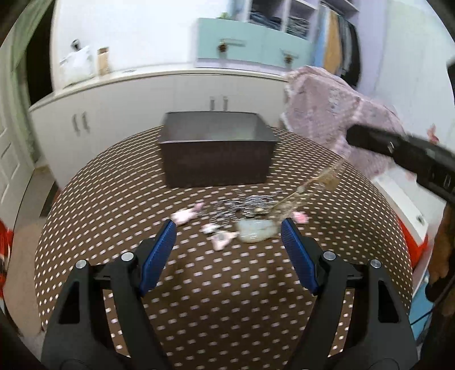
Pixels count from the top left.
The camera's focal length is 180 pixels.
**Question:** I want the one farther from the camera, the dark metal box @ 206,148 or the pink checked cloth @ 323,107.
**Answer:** pink checked cloth

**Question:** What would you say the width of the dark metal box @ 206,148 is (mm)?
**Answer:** 128

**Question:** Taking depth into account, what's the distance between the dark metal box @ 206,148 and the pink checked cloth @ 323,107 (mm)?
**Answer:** 798

